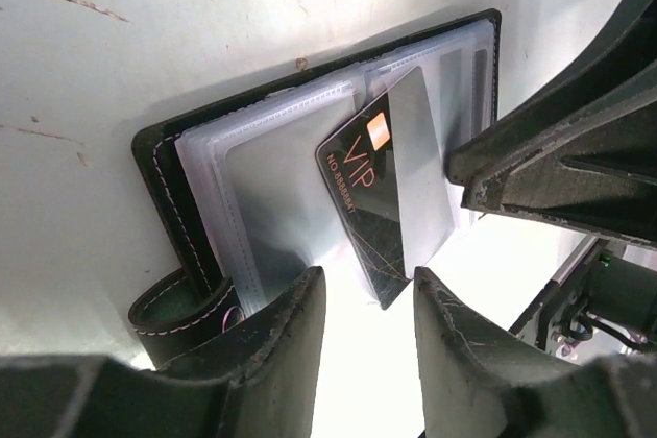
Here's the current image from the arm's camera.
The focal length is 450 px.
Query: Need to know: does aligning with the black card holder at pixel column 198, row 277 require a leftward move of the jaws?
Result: yes
